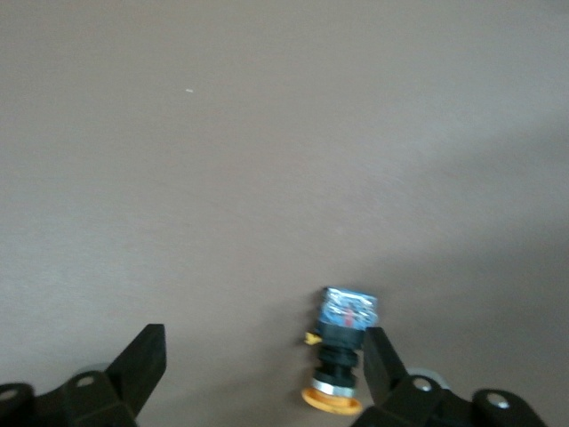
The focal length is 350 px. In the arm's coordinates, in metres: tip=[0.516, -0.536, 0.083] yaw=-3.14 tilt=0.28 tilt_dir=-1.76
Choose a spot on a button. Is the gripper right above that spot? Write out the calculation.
Button: at (342, 350)
Where the gripper would land: (267, 325)
Gap right in the picture ≈ 0.050 m
Gap up in the picture ≈ -0.013 m
Picture right, in the arm's axes = (cos(yaw), sin(yaw)) = (cos(-3.14), sin(-3.14)) = (-1.000, -0.002)
Picture up, in the arm's axes = (-sin(yaw), cos(yaw)) = (0.002, -1.000)
Move = gap right * picture right + gap up * picture up = 0.050 * (-1.000, -0.002) + (-0.013) * (0.002, -1.000) = (-0.050, 0.013) m
New position = tip + move = (0.516, -0.536) + (-0.050, 0.013) = (0.466, -0.523) m
Distance to move = sqrt((-0.050)^2 + 0.013^2) = 0.052 m
Lined up (within 0.02 m)? 0.052 >= 0.02, so no
